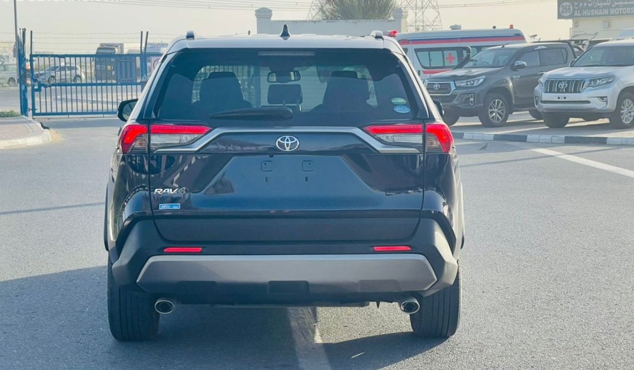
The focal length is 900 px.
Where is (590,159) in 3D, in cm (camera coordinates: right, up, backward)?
(441, 41, -1442)

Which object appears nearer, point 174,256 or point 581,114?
point 174,256

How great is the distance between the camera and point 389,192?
4269 millimetres

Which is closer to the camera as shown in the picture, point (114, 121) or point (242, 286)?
point (242, 286)

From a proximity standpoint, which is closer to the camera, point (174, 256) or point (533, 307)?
point (174, 256)

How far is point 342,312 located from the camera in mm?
5806

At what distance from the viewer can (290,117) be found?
4285mm

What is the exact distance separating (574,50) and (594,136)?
21.0 feet

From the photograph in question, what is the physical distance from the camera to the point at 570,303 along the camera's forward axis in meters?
5.83

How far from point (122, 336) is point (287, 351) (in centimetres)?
91

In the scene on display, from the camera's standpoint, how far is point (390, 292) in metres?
4.37

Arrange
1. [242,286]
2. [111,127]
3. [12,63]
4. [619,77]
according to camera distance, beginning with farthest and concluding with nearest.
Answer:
[12,63] > [111,127] > [619,77] > [242,286]

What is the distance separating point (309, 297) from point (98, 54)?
2374 centimetres

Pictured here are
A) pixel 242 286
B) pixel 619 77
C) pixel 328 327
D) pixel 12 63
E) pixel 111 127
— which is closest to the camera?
pixel 242 286

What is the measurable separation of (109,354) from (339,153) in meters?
1.70

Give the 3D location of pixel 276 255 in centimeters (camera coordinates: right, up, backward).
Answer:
(-19, -33, -419)

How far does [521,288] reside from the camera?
6239 millimetres

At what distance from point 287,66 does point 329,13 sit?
55192 mm

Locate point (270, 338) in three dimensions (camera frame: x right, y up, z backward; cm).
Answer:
(-26, -88, -514)

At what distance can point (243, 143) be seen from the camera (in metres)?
4.22

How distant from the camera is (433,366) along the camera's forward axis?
4600 mm

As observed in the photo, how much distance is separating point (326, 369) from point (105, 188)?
7.64 meters

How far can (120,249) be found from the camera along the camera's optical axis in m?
4.40
